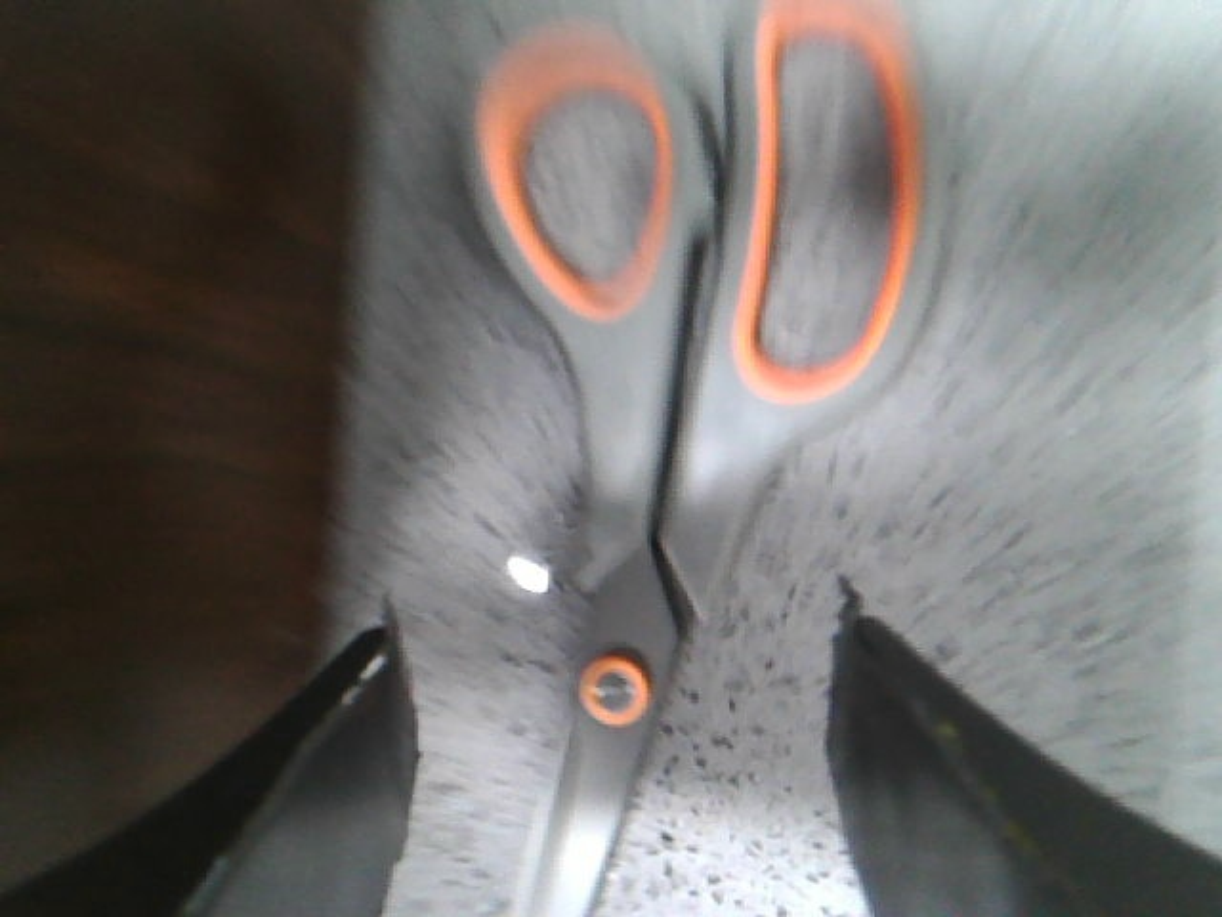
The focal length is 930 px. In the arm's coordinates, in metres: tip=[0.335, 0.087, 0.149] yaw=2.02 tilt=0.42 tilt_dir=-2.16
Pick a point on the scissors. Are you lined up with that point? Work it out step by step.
Scissors: at (638, 476)
Going straight down, the gripper lands at: (674, 627)
Error right in the picture ≈ -0.006 m
Error up in the picture ≈ 0.025 m
Picture right, in the arm's axes = (cos(yaw), sin(yaw)) = (cos(2.02), sin(2.02)) = (-0.434, 0.901)
Picture up, in the arm's axes = (-sin(yaw), cos(yaw)) = (-0.901, -0.434)
Move = error right * picture right + error up * picture up = -0.006 * (-0.434, 0.901) + 0.025 * (-0.901, -0.434) = (-0.020, -0.016) m
Goal = tip + move = (0.335, 0.087) + (-0.020, -0.016) = (0.315, 0.071) m
Distance to move = sqrt((-0.020)^2 + (-0.016)^2) = 0.026 m
Lined up (within 0.02 m)? 0.026 >= 0.02, so no
